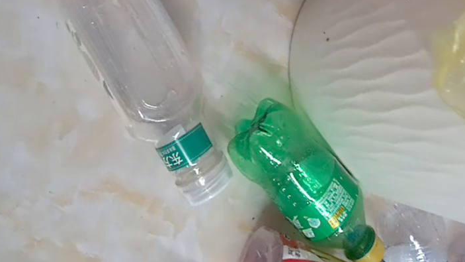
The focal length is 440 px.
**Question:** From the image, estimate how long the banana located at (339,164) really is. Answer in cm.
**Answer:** Not visible

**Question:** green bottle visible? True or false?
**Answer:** True

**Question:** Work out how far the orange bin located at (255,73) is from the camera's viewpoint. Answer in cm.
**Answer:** Not in view

